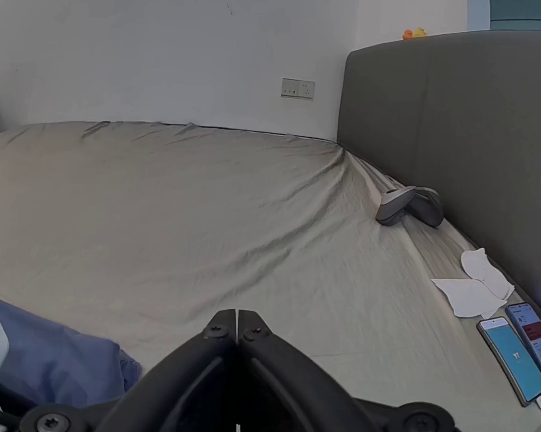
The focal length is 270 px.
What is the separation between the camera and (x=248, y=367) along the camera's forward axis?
78 mm

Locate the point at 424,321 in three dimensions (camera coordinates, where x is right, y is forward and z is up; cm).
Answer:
(21.8, 32.4, -14.8)

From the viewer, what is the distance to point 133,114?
1257mm

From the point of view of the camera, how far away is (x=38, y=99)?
109.4cm

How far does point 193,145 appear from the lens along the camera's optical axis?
3.180 feet

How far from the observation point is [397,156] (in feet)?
2.716

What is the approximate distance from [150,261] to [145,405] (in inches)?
13.79

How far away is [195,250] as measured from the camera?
1.337 ft

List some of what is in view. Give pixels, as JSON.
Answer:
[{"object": "grey headboard", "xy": [520, 155]}, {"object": "shirt", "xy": [57, 358]}]

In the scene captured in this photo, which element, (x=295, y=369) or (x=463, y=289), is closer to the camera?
(x=295, y=369)

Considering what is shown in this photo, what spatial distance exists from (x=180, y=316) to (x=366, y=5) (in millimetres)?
1513

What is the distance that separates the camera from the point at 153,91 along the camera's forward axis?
4.006ft

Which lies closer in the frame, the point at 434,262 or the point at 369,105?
the point at 434,262

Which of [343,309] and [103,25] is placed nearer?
[343,309]

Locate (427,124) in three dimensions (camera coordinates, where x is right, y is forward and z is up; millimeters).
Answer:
(458, 667, 254)

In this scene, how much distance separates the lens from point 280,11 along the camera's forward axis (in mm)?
1107

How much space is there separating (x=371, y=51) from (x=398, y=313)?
1.064 meters

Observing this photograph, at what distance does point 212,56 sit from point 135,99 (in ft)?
1.561
